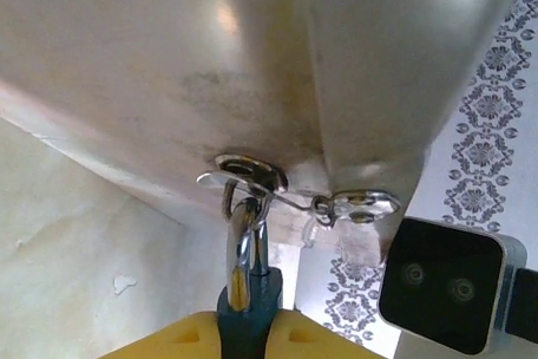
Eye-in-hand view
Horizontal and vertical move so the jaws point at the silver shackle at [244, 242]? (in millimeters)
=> right: 0 and up: 21
